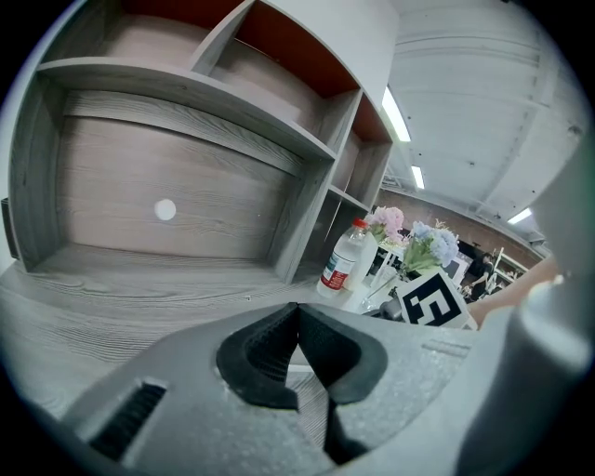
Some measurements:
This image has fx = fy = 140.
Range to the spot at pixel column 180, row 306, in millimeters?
The depth is 180 mm.
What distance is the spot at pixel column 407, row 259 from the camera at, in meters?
Roughly 0.294 m.
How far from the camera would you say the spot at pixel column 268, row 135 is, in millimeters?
It's 257 mm away.
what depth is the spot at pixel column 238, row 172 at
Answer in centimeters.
About 30.0 cm.
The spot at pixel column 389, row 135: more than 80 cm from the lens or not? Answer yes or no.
no
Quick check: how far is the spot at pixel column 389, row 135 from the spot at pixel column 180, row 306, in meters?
About 0.708 m.
